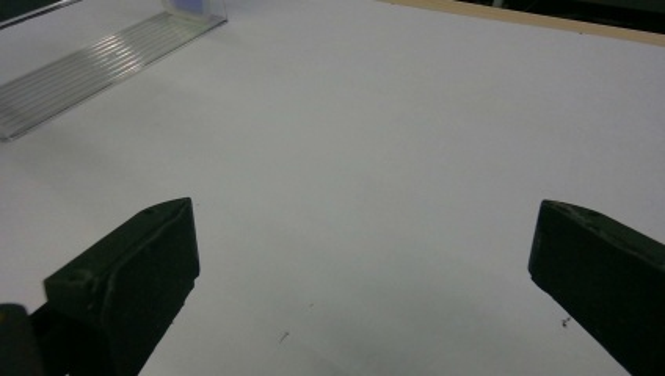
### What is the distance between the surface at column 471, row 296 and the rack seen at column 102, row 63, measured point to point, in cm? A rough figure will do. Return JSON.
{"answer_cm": 39}

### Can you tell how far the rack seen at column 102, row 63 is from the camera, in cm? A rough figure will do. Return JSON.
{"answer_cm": 34}

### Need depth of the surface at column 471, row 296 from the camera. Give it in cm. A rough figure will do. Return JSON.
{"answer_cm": 17}

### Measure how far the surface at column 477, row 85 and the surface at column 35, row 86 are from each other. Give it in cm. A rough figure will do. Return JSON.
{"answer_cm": 40}

